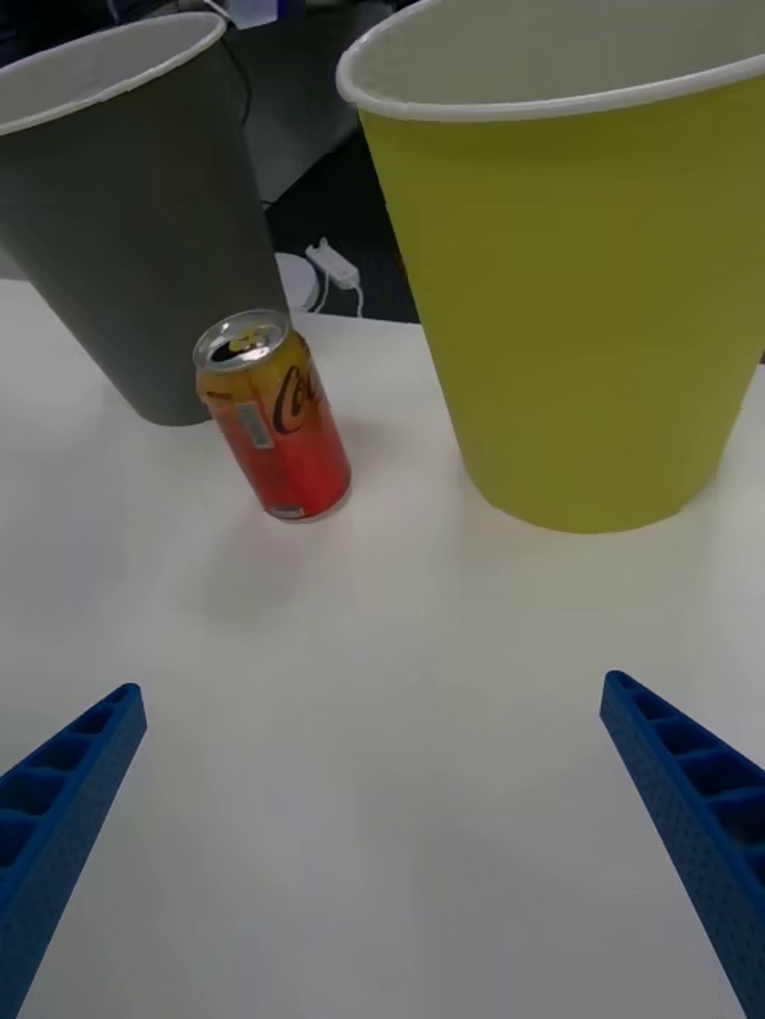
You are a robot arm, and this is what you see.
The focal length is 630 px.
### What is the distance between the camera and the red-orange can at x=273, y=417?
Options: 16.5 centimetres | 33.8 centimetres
33.8 centimetres

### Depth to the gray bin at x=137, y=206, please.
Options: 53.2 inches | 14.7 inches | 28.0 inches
14.7 inches

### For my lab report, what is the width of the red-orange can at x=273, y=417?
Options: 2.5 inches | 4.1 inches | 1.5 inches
2.5 inches

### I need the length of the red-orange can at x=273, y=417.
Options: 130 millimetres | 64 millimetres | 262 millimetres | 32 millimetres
130 millimetres

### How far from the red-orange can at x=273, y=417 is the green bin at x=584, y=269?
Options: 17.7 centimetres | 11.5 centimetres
17.7 centimetres

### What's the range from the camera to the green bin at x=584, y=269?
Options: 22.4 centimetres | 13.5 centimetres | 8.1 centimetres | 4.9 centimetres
22.4 centimetres

